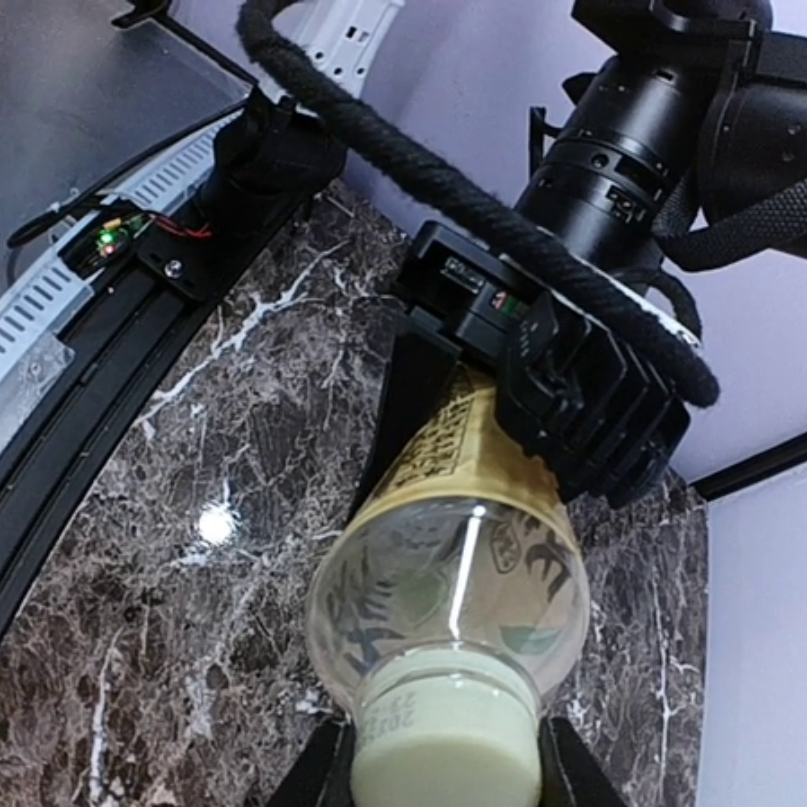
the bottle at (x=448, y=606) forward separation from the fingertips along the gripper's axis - 0.02 metres
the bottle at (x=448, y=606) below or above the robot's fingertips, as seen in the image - above
